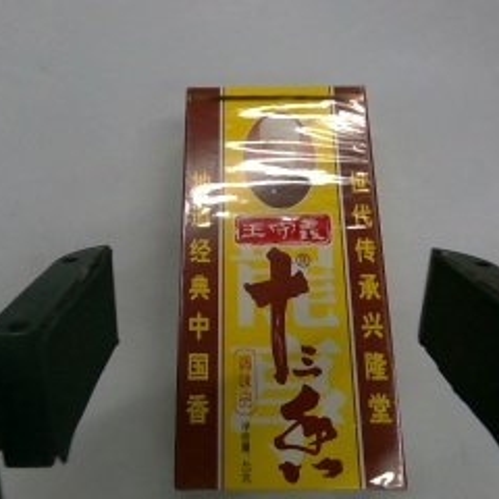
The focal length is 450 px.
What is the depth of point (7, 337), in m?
0.063
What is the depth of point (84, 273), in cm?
8.5
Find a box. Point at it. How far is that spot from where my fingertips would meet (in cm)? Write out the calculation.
Where the fingertips would meet: at (265, 279), depth ≈ 11.4 cm
Box: at (290, 425), depth ≈ 11.6 cm
Ahead = object depth - fingertip depth = 11.6 - 11.4 = 0.2 cm
Right of the fingertips ≈ 0.7 cm
Down from the fingertips ≈ 3.8 cm
Distance = √(ahead² + right² + down²) = √(0.2² + 0.7² + 3.8²) = 3.9 cm
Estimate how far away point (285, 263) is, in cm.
13.0
